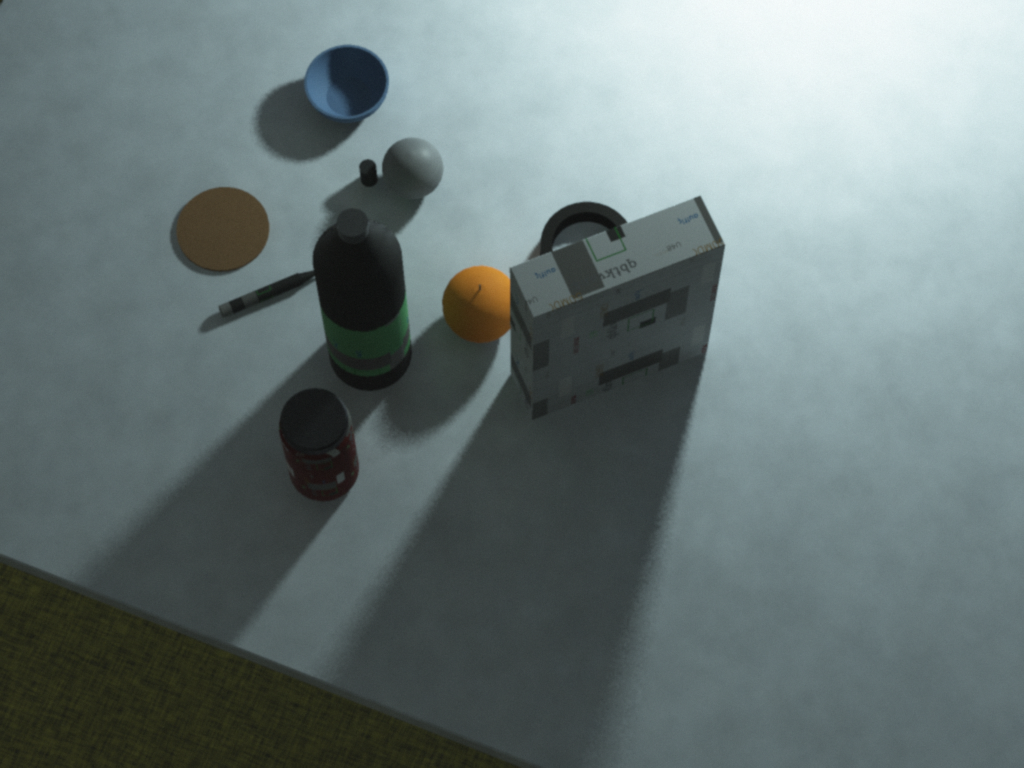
check: width of the bowl near column 346, row 83 < 20 centimeters? Return a boolean.
true
Work out how far the bowl near column 346, row 83 is from the camera's viewpoint. Reply in plain English.
Looking through the camera, the bowl near column 346, row 83 is about 277 centimeters away.
I need the width of the ball near column 412, row 168. Reply in plain English.
The real-world width of the ball near column 412, row 168 is close to 6 centimeters.
What width must the gripper clear to close on the coaster near column 222, row 229? Reply in plain English.
Side to side, the width of the coaster near column 222, row 229 is about 10 centimeters.
